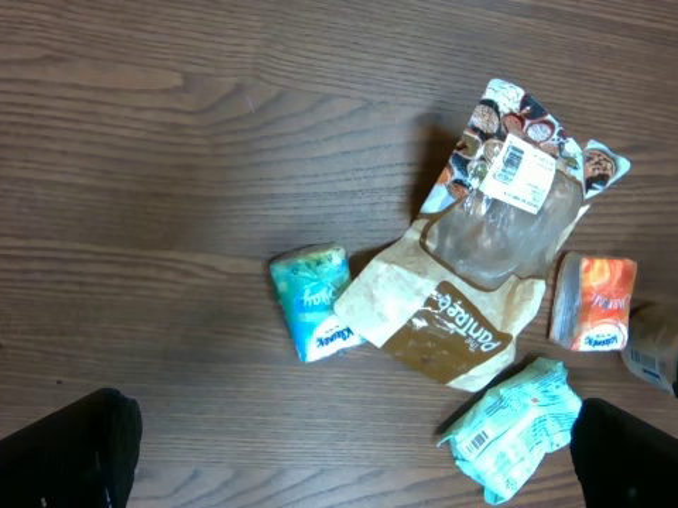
- Distance of the spot at pixel (x=334, y=75) from the lens?
- Approx. 33.1 cm.
- Distance from the spot at pixel (x=102, y=256) to the spot at pixel (x=473, y=421)?
- Approx. 29.9 cm.
- what's the real distance the spot at pixel (x=252, y=165) to the spot at pixel (x=334, y=75)
- Approx. 8.8 cm.
- How far is the spot at pixel (x=284, y=158) from me, looking through this camera?
- Approx. 33.2 cm.
- How far away from the viewer does the spot at pixel (x=473, y=421) sit?
- Approx. 35.3 cm.
- Estimate how far from the lens the spot at pixel (x=215, y=487) is.
- Approx. 34.7 cm.
- Compute the depth of the spot at pixel (x=252, y=165) in camera coordinates.
- Approx. 32.9 cm.
- How long would a straight line from the spot at pixel (x=215, y=487) to the spot at pixel (x=472, y=316) be?
- Approx. 23.1 cm.
